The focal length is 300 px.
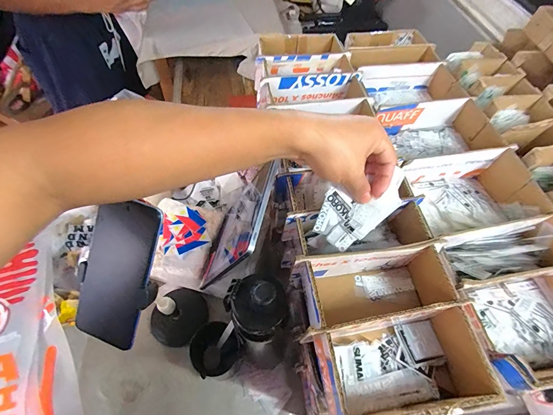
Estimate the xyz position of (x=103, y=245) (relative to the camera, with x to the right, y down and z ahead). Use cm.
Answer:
(-19.8, 4.4, 34.7)

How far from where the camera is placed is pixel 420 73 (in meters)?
0.577

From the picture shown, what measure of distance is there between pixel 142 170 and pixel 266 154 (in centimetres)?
10.7

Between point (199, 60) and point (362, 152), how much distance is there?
985 millimetres

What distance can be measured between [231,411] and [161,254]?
0.976ft

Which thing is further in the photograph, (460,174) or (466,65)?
(466,65)

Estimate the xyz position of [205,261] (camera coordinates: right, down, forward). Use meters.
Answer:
(-0.129, 0.098, 0.555)

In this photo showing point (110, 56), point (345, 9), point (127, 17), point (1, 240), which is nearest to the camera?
point (1, 240)

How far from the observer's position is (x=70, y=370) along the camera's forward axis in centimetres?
50.2

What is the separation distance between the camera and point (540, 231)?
40.3cm

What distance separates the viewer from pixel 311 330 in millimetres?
298

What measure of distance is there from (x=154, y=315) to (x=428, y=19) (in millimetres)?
1109

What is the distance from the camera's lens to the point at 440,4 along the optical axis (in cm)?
89.5

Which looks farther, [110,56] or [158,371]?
[110,56]

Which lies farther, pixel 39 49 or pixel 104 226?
pixel 39 49

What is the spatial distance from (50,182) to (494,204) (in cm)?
56.1

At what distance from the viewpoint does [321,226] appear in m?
0.357

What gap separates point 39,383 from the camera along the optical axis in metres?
0.480

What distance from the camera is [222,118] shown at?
256 mm

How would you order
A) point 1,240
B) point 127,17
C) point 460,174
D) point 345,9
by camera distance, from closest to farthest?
point 1,240 → point 460,174 → point 345,9 → point 127,17

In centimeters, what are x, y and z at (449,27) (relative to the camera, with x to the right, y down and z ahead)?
(49.6, -51.6, 87.0)

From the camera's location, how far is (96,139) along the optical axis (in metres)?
0.227

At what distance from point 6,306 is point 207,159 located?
0.551m
